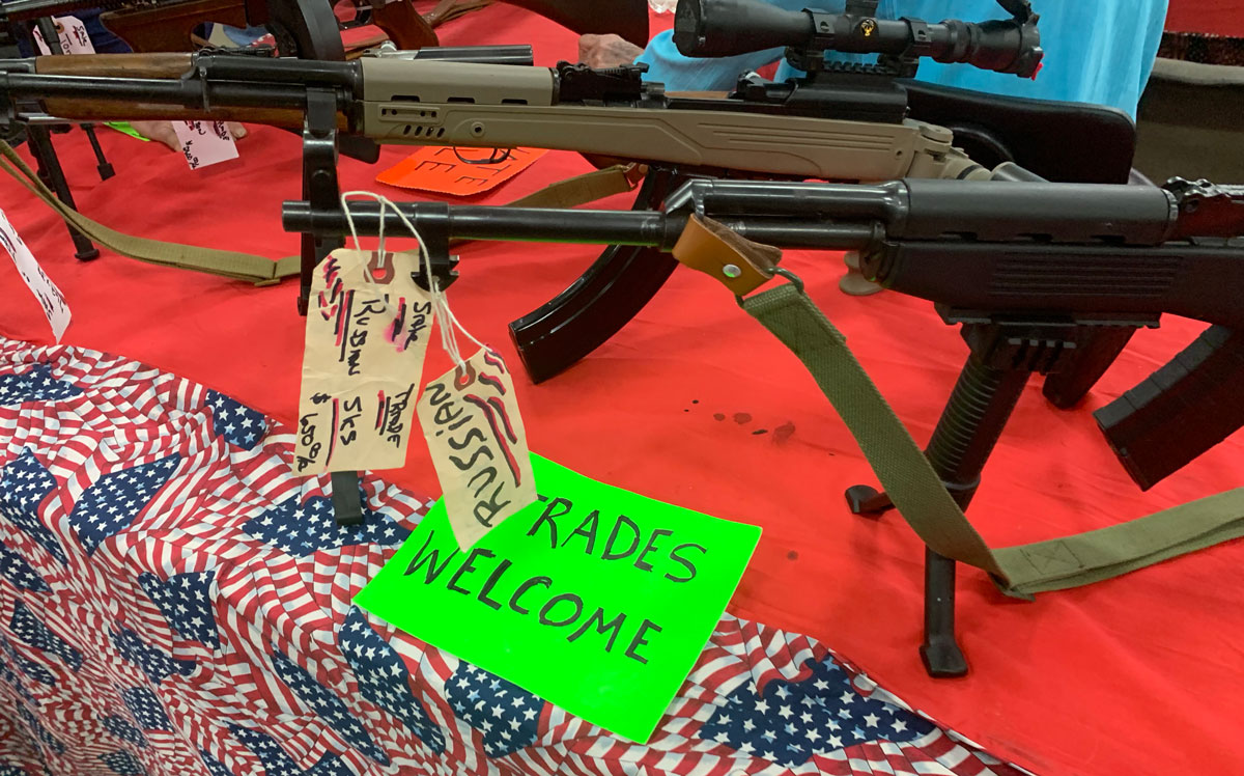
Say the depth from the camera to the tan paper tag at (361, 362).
Somewhere near 0.548 m.
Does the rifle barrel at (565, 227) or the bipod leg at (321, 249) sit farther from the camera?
The bipod leg is further.
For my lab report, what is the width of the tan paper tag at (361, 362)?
Around 0.070 m across.
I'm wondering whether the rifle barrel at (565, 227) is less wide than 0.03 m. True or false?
True
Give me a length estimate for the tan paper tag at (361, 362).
Estimated 0.128 m.
